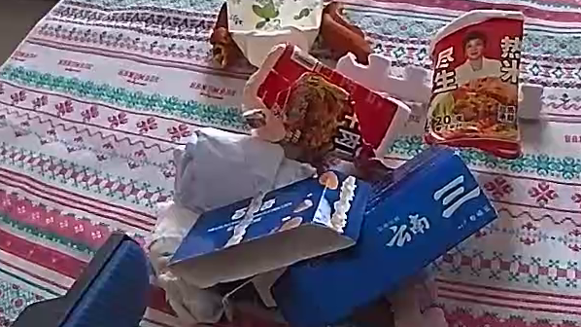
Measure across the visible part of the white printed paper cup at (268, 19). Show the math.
Real size ≈ 7.5 cm
Edges: (227, 18), (321, 21)
Apparent size = √((321 − 227)² + (21 − 18)²) = 94 px
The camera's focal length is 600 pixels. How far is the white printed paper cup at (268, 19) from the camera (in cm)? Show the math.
Depth = focal length × real size / apparent size = 600 × 7.5 / 94 = 47.9 cm
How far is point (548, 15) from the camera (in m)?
0.495
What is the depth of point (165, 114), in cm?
43.4
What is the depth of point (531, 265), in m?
0.327
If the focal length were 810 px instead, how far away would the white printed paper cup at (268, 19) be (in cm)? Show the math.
Depth = focal length × real size / apparent size = 810 × 7.5 / 94 = 64.6 cm
